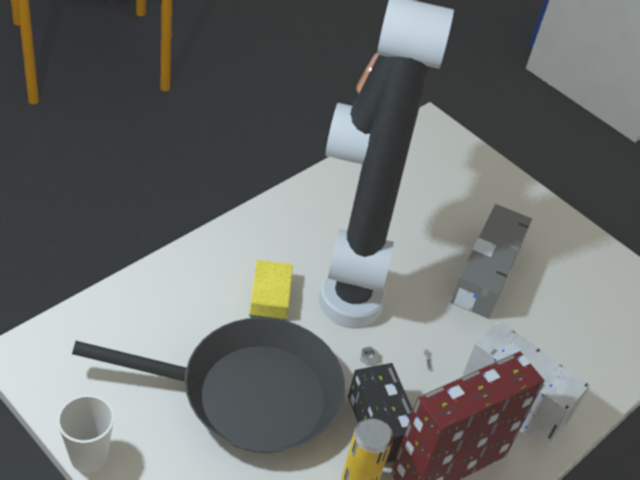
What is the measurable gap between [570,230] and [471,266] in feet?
0.95

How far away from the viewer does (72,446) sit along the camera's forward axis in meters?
1.33

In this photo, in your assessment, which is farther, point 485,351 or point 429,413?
point 485,351

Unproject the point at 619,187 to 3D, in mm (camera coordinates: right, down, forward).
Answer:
(878, -154, 2913)

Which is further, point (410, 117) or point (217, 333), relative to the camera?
point (217, 333)

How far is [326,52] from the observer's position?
317.6cm

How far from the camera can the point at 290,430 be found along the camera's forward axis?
147.5 centimetres

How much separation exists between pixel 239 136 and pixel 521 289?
1.32 m

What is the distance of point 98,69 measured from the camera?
9.753ft

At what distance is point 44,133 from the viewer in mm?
2756

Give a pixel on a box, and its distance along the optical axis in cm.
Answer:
(468, 421), 130.6 cm

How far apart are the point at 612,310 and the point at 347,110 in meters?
0.61

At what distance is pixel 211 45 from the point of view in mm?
3123

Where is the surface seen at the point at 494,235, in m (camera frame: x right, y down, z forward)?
(0.302, -0.008, 1.718)

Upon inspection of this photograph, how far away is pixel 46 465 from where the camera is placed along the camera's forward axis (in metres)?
2.08

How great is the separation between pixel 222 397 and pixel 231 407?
2.2cm

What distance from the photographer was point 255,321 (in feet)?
5.11

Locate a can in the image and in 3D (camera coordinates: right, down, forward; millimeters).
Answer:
(368, 450), at (65, 280, 1323)

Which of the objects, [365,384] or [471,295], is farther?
[471,295]
